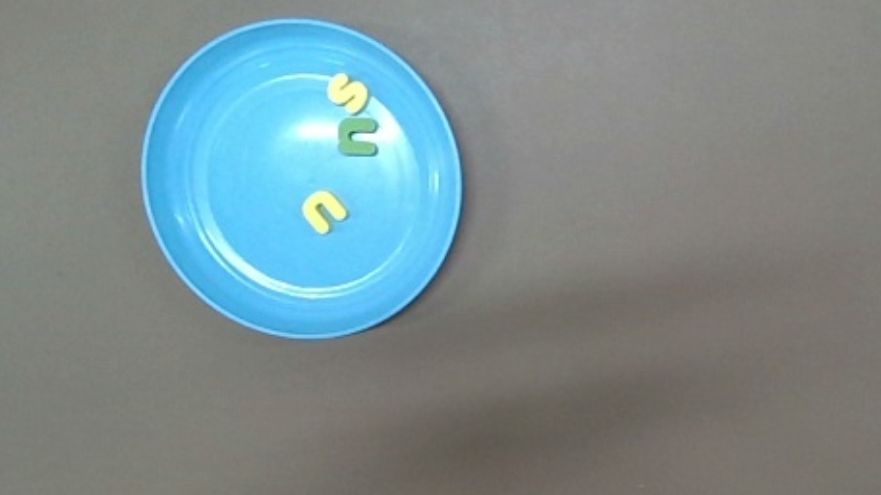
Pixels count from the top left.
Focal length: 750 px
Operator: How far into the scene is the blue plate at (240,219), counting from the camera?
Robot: ~0.486 metres.
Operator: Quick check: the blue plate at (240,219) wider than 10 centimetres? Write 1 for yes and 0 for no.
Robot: 1
